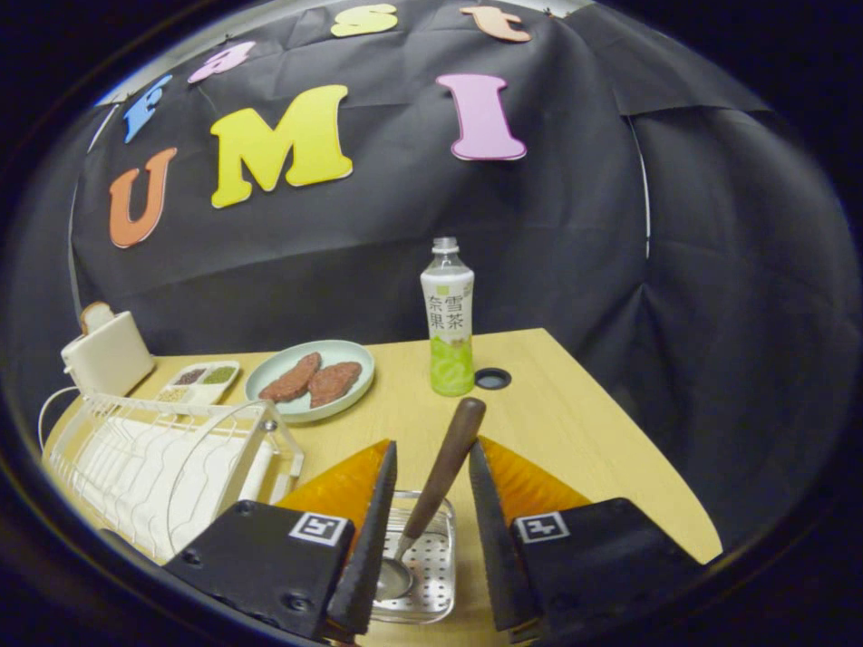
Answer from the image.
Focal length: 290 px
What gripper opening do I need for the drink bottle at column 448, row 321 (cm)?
5.0 cm
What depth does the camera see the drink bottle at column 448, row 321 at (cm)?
32.2 cm
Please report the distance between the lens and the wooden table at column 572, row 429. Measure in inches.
11.1 in
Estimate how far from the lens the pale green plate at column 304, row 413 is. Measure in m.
0.304 m
